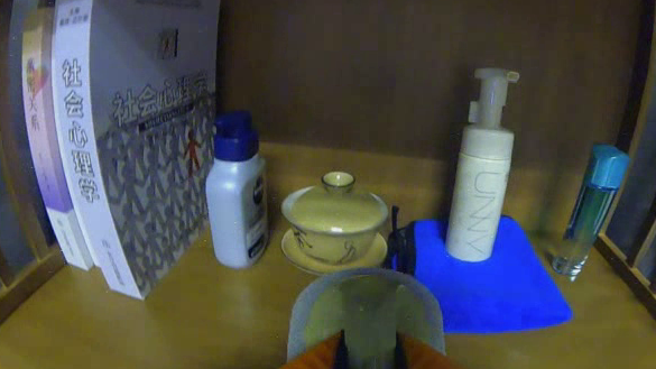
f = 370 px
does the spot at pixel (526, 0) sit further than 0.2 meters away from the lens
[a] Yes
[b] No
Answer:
[a] Yes
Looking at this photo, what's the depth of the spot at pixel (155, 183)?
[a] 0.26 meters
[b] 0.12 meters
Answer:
[a] 0.26 meters
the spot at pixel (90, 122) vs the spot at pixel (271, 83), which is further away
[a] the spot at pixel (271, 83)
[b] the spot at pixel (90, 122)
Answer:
[a] the spot at pixel (271, 83)
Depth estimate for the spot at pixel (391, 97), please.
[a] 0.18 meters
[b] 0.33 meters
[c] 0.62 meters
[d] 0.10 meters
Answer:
[b] 0.33 meters
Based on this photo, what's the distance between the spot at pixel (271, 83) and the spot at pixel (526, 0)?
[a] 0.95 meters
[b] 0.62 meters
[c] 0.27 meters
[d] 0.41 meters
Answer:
[c] 0.27 meters
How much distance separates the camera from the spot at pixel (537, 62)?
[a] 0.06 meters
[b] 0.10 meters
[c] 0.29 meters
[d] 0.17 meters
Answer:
[c] 0.29 meters
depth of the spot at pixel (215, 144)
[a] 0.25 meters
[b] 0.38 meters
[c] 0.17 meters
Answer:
[a] 0.25 meters
